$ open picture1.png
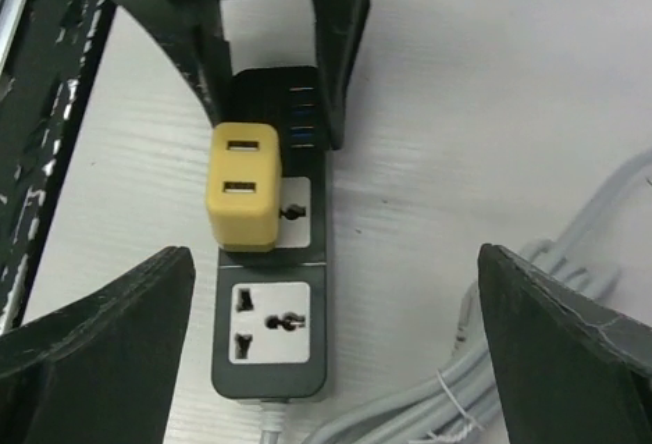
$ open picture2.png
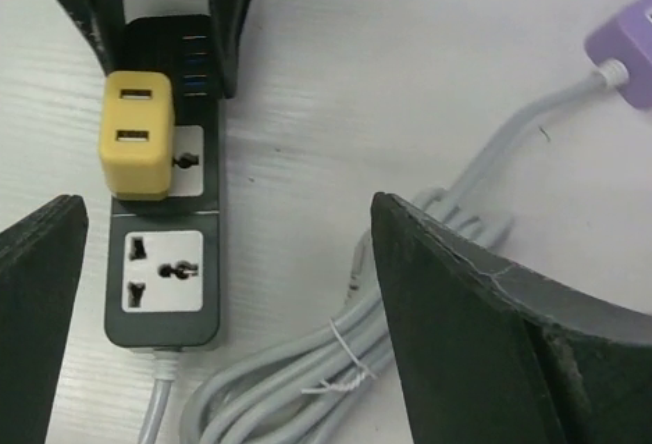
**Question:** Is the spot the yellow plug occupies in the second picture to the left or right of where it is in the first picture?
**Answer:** left

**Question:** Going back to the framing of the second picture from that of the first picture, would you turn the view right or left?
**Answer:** right

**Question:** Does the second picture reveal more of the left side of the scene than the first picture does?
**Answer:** no

